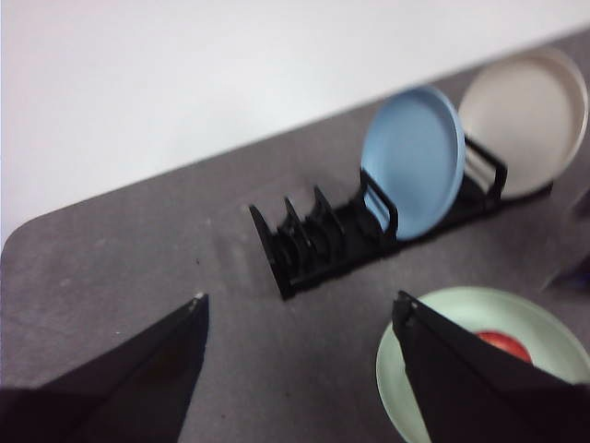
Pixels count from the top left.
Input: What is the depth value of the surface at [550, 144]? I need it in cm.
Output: 54cm
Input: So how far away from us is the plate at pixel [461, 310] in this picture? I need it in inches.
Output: 19in
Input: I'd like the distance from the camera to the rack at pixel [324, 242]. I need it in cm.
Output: 59cm
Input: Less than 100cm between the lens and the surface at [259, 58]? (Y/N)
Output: Y
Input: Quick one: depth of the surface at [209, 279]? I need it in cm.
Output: 61cm
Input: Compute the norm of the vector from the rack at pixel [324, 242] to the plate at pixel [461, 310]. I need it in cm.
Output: 20cm
